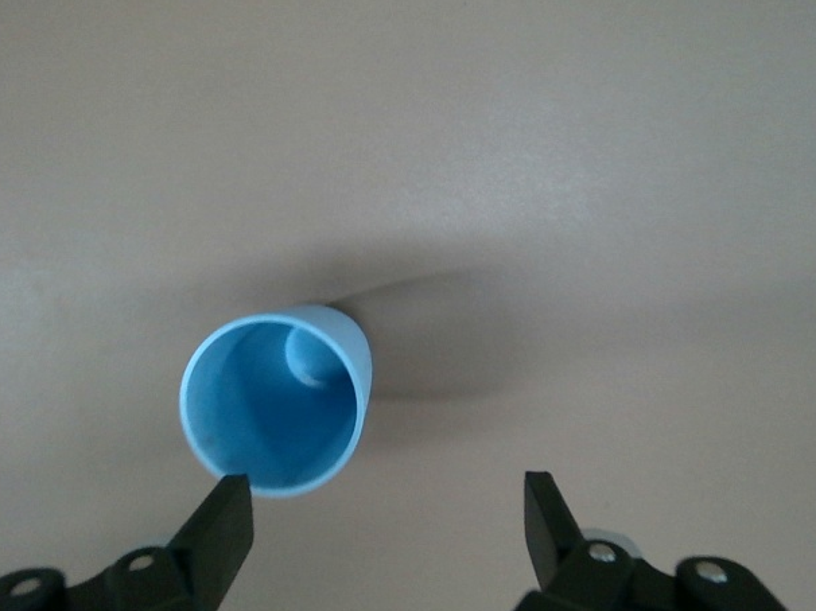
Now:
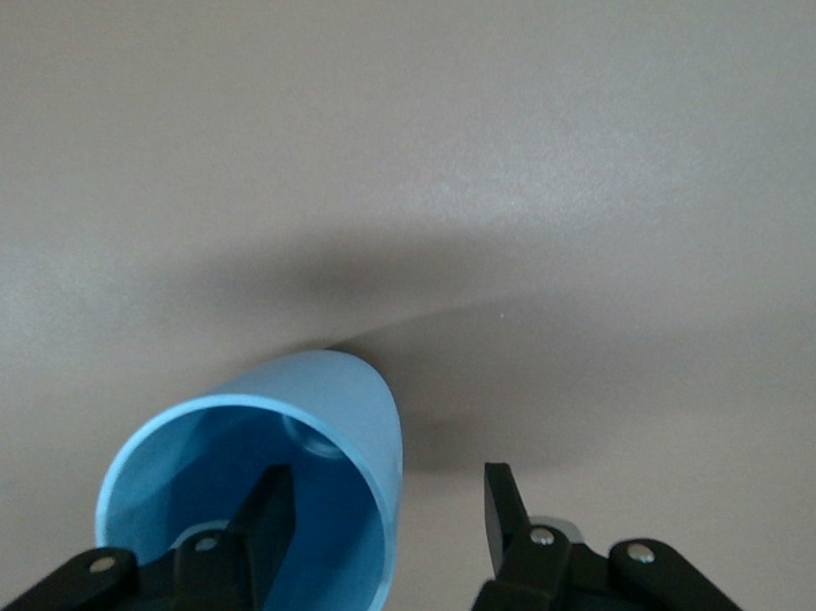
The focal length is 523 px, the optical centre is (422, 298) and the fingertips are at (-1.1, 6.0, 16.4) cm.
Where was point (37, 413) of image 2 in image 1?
[103, 356]
